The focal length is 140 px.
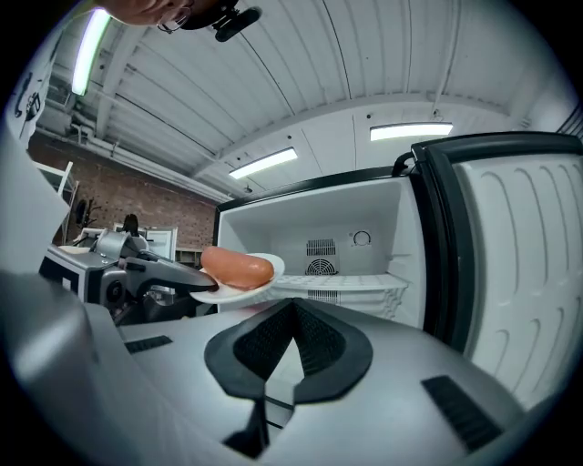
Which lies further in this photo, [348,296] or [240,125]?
[240,125]

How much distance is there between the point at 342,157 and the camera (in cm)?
231.0

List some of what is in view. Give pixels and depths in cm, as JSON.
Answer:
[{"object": "small round fan grille", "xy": [320, 266], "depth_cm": 38.7}]

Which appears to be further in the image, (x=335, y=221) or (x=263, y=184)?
(x=263, y=184)

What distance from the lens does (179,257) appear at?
1.984 m

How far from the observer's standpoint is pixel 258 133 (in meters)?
1.648

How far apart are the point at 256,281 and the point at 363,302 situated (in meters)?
0.320

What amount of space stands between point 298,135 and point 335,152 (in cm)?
77.1

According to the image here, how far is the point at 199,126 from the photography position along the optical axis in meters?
1.405

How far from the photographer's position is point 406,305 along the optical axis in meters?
0.171

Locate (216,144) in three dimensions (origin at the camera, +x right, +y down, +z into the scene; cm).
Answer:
(-126.1, -139.8, 178.4)

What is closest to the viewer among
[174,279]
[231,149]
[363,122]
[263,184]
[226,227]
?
[174,279]

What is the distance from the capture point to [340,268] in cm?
36.8

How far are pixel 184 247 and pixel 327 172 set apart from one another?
3255 mm

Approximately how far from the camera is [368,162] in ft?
7.859

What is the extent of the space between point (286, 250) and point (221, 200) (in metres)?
3.003

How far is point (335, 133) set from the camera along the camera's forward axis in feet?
5.764

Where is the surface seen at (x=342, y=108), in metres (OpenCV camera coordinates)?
(0.548, -1.442, 1.231)
